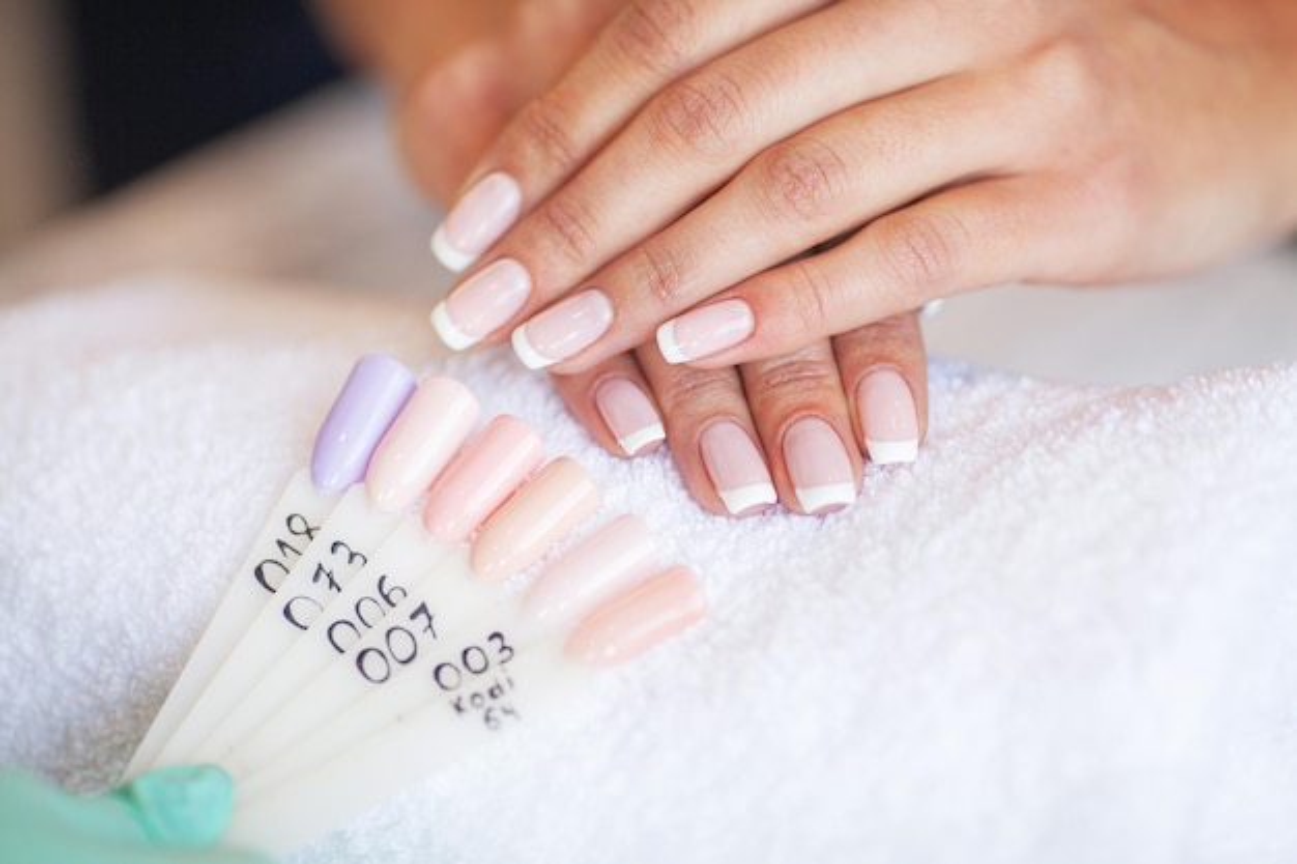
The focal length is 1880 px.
Where along the depth axis is the purple nail sample near x=359, y=421, counting from the camera?
Approx. 30.4 cm

How far back from the lens is the pink nail sample near x=639, y=620?
Approx. 27.9 cm

